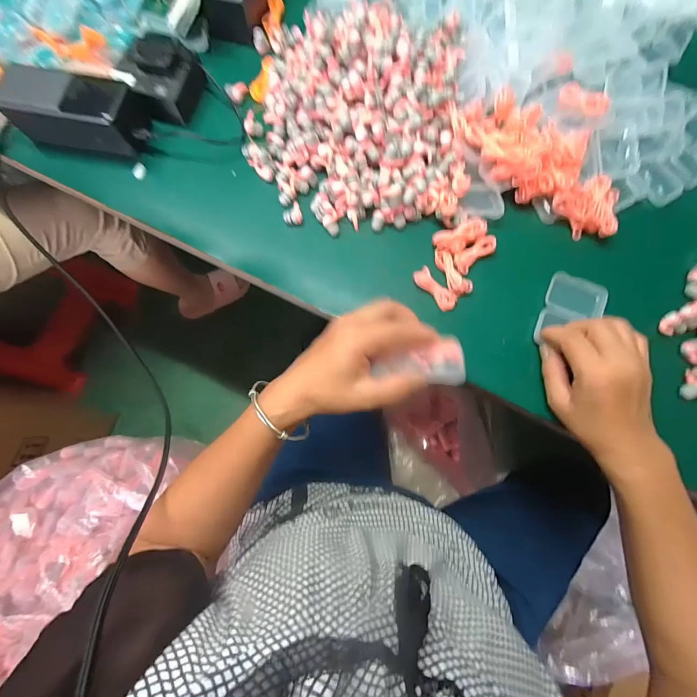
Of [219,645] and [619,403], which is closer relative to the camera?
[219,645]

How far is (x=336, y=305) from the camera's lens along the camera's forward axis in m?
0.343

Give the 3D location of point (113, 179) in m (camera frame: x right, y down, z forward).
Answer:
(-0.257, -0.185, 0.372)

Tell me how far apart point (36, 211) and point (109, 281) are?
53.7 centimetres

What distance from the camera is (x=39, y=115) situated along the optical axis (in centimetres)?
33.0

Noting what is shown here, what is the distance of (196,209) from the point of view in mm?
363

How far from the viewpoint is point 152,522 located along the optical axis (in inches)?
11.12

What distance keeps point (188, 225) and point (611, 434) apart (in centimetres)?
44.0

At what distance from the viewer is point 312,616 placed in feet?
0.706

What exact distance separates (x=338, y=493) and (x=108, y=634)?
0.250 m

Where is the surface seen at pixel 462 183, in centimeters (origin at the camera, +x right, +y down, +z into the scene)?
(11.5, -16.6, 34.2)

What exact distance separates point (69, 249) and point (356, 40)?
0.635m

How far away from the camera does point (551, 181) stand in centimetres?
34.4

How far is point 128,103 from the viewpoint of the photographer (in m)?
0.348

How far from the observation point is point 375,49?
33.0 centimetres

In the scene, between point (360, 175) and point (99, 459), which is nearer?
point (360, 175)

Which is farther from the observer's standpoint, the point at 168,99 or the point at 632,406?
the point at 168,99

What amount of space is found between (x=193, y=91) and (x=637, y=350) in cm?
52.4

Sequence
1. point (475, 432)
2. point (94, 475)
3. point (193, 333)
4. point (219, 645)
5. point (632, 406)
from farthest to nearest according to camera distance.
point (193, 333) > point (475, 432) > point (94, 475) > point (632, 406) > point (219, 645)

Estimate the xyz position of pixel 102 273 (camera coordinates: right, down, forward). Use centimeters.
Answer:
(-75.7, -23.0, 104.8)

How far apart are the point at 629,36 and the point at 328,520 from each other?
625 mm

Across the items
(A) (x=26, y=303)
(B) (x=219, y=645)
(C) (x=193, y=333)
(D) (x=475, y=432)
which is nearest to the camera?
(B) (x=219, y=645)

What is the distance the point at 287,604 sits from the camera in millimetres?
222
